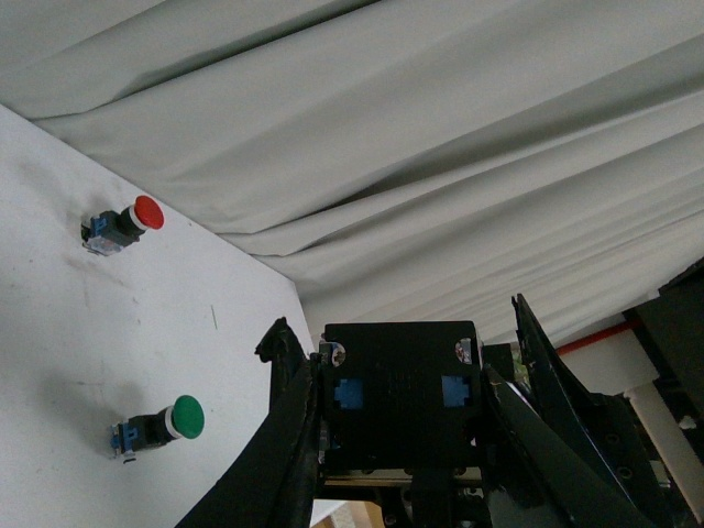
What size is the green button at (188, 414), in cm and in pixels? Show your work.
Real size ≈ 3.7 cm
Endpoints: (188, 395), (188, 438)
Size in pixels = 438 - 395 = 43 px
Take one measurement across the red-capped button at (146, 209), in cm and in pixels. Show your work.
Real size ≈ 3.5 cm
Endpoints: (136, 200), (162, 225)
Size in pixels = √((162 - 136)² + (225 - 200)²) = 36 px
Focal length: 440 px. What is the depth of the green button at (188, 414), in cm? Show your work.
Depth = focal length · real size / size in pixels = 440 · 3.7 / 43 = 37.9 cm
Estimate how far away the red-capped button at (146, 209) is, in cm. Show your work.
Depth = focal length · real size / size in pixels = 440 · 3.5 / 36 = 42.8 cm
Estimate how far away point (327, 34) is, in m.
0.416
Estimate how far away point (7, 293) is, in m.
0.347
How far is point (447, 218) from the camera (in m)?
0.823
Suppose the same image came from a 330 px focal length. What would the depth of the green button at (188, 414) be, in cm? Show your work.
Depth = focal length · real size / size in pixels = 330 · 3.7 / 43 = 28.4 cm
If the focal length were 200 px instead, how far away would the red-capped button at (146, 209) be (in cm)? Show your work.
Depth = focal length · real size / size in pixels = 200 · 3.5 / 36 = 19.4 cm
